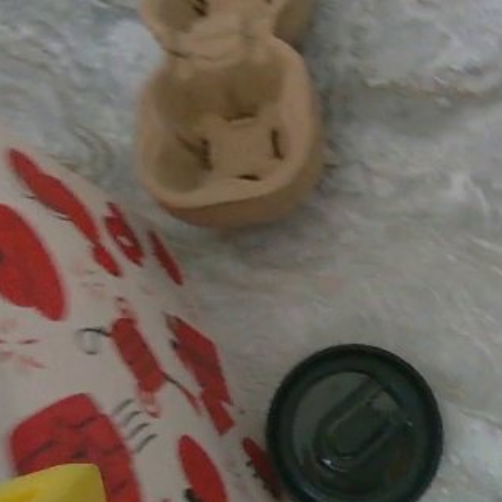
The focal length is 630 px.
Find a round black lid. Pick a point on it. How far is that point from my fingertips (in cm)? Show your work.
Where the fingertips would meet: at (313, 491), depth ≈ 9.3 cm
Round black lid: at (355, 434), depth ≈ 30.6 cm
Forward = object depth - fingertip depth = 30.6 - 9.3 = 21.3 cm
Right of the fingertips ≈ 2.3 cm
Down from the fingertips ≈ 5.2 cm
Distance = √(forward² + right² + down²) = √(21.3² + 2.3² + 5.2²) = 22.0 cm
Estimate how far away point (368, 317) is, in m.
0.373
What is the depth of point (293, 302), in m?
0.388
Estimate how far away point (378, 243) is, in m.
0.384
